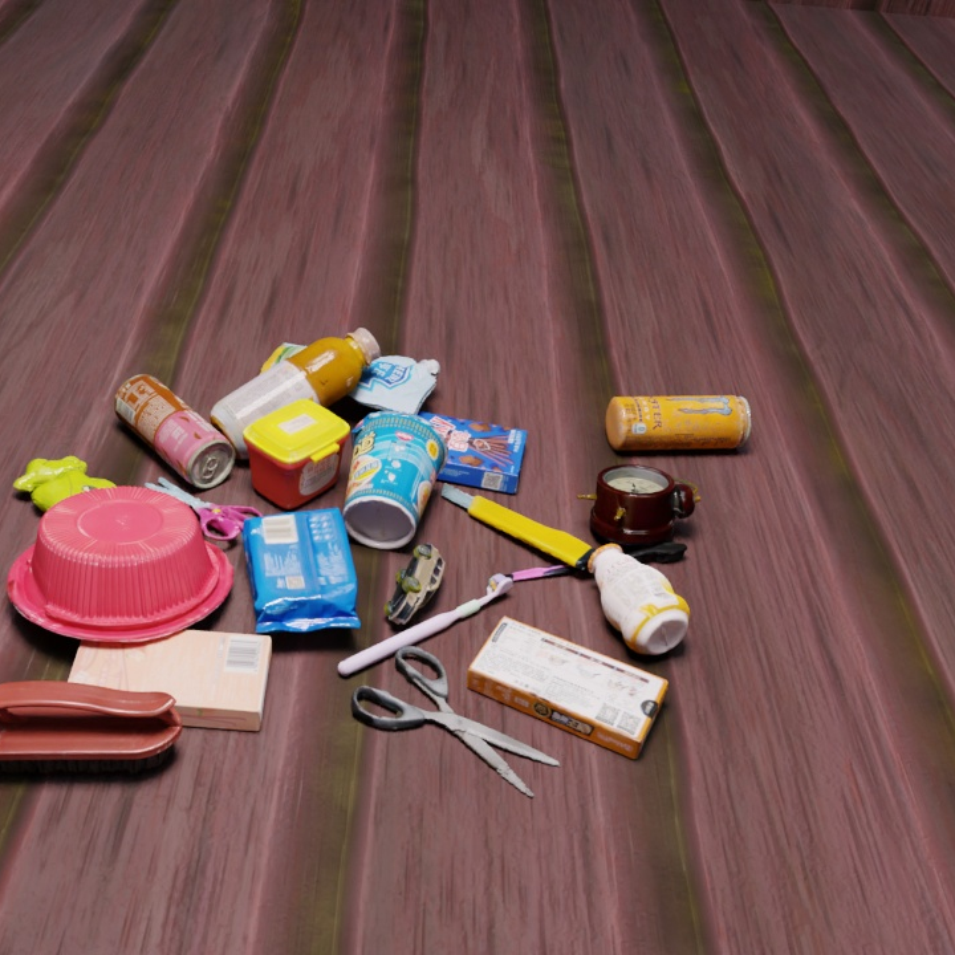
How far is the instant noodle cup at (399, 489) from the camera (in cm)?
117.1
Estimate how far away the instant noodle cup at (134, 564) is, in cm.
106.3
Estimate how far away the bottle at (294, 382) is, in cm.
126.0
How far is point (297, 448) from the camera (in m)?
1.16
